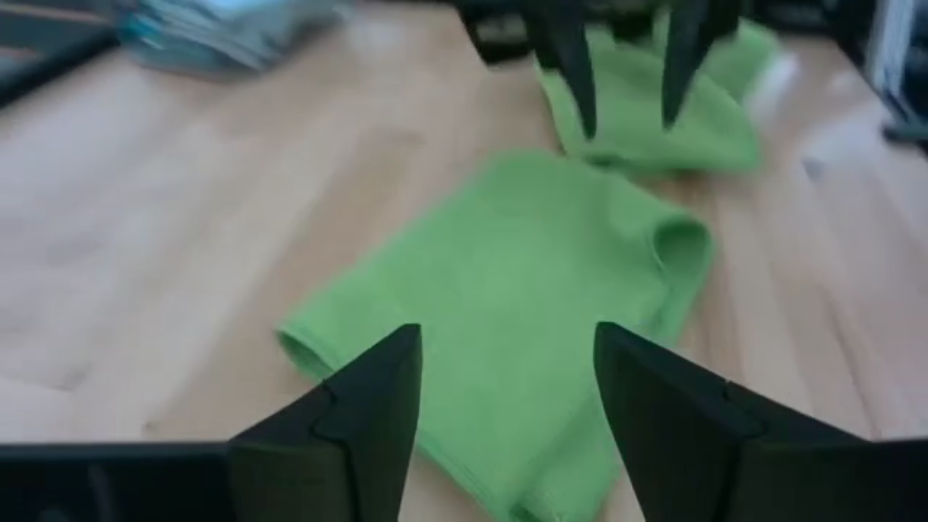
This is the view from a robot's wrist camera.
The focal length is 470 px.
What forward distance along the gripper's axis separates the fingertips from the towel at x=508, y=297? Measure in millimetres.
Approximately 134 millimetres
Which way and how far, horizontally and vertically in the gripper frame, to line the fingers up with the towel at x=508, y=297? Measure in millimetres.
Right by 11 millimetres, down by 47 millimetres
